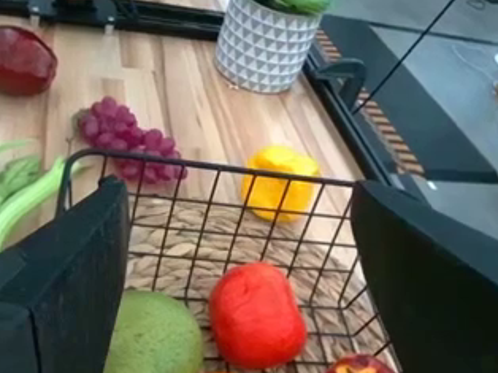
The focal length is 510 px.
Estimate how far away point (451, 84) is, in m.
2.899
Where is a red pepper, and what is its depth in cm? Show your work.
Pixel: (254, 313)
Edges: (211, 331), (296, 303)
Span in the image = sqrt((296 - 211)^2 + (331 - 303)^2) = 89 px
Actual span ≈ 6.7 cm
Distance = focal length * actual span / span in the image = 510 * 6.7 / 89 = 38.4 cm
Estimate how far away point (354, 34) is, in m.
3.111
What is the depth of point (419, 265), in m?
0.079
